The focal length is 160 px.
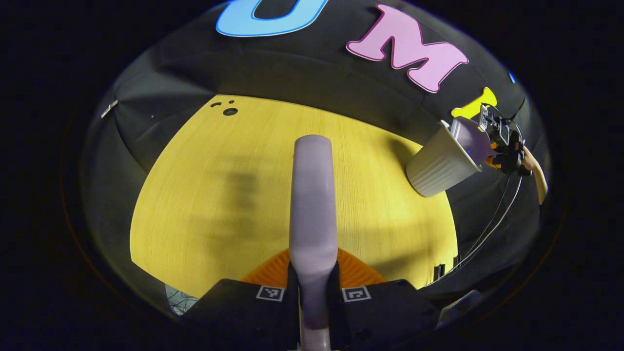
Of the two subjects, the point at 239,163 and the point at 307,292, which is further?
the point at 239,163

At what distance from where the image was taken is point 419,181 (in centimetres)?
43.4

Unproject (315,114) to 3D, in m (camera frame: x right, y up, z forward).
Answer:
(0.016, 0.282, 0.553)

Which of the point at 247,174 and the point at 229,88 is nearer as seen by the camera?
the point at 247,174

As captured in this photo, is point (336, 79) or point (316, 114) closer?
point (336, 79)

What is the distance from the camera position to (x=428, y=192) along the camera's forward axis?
42.9 cm

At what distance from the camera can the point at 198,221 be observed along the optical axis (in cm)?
25.0

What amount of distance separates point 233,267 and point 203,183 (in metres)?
0.219

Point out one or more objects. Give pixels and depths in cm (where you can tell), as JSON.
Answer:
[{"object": "yellow desktop", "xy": [204, 195], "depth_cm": 28.4}, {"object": "lilac dustpan", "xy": [469, 138]}, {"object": "white ribbed garbage bin", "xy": [438, 165], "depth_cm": 34.7}, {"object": "small broom", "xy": [312, 195], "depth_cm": 11.0}]

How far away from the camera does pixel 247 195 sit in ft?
1.041

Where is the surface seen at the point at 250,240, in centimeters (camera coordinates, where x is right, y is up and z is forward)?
(-11.8, -13.6, 26.6)

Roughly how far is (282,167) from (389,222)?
33.1 cm

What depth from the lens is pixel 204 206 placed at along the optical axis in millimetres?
272

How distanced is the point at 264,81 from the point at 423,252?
2.752ft

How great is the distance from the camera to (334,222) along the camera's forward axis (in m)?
0.107

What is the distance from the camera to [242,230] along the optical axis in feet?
0.894

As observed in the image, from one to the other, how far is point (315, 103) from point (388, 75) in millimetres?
300

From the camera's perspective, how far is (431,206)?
458 millimetres
